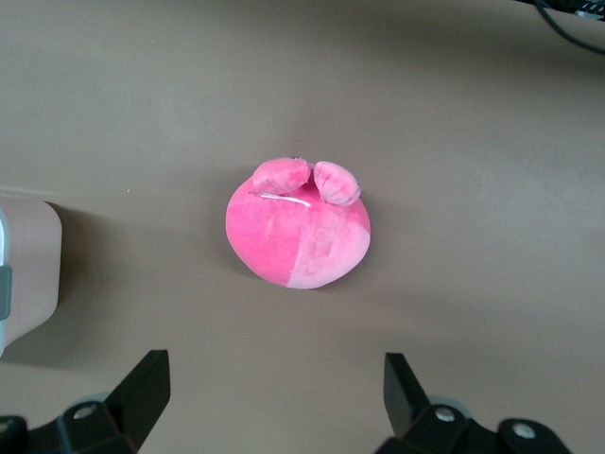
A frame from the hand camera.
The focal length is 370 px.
The distance between the lens and the pink toy @ 297,224 is 16.1 inches.
The arm's lateral step to align the jaws with the pink toy @ 297,224 is 0.2 inches right.
As shown by the wrist cam, the gripper reaches the pink toy @ 297,224 in aim by moving up.
